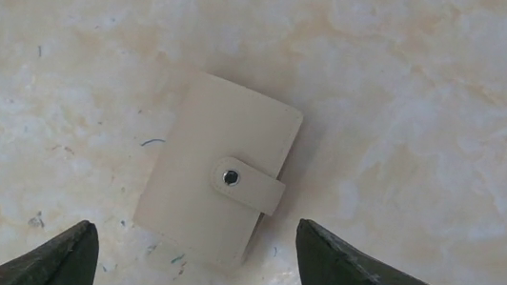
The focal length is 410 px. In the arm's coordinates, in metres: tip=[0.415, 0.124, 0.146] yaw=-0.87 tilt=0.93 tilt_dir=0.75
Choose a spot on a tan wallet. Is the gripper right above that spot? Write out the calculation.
Tan wallet: pixel (214, 186)
Where the gripper would land: (212, 215)
Offset right in the image ≈ 0.001 m
Offset up in the image ≈ 0.017 m
Image right, in the arm's axes = (cos(yaw), sin(yaw)) = (cos(-0.87), sin(-0.87)) = (0.645, -0.764)
Image up, in the arm's axes = (-sin(yaw), cos(yaw)) = (0.764, 0.645)
Move = offset right · image right + offset up · image up = 0.001 · (0.645, -0.764) + 0.017 · (0.764, 0.645) = (0.014, 0.010) m
New position = tip + move = (0.415, 0.124) + (0.014, 0.010) = (0.429, 0.134) m
Length of the move = √(0.014² + 0.010²) = 0.017 m
Lined up (within 0.02 m)? 0.017 < 0.02, so yes
